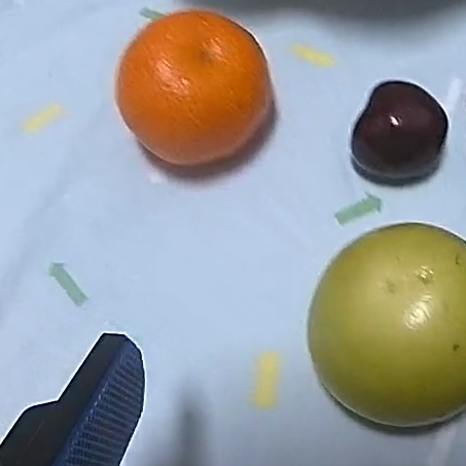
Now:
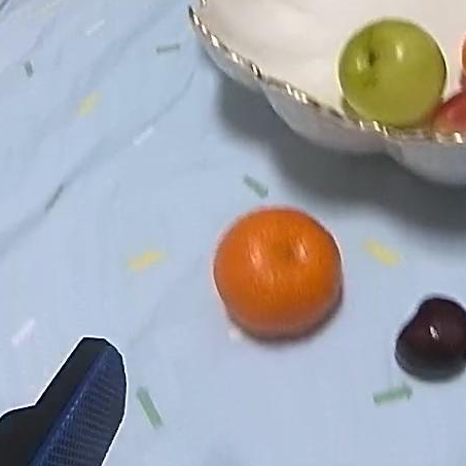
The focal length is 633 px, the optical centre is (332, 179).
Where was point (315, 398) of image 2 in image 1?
[266, 230]
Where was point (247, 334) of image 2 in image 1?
[170, 172]
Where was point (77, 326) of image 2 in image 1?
out of view
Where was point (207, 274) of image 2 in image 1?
[111, 106]
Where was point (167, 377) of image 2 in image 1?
[83, 242]
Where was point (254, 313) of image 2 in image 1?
[174, 141]
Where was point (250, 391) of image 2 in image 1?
[186, 237]
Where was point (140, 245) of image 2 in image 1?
[33, 104]
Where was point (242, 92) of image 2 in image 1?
out of view
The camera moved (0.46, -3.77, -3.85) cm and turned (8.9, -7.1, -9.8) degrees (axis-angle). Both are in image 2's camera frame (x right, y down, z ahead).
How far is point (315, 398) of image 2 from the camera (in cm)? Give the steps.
Same point in image 1: (266, 230)
Lens distortion: too large to triangulate
Depth by eye: about 22.0 cm
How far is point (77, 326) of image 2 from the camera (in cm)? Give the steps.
Same point in image 1: out of view, so can't triangulate
Depth by eye: about 24.0 cm
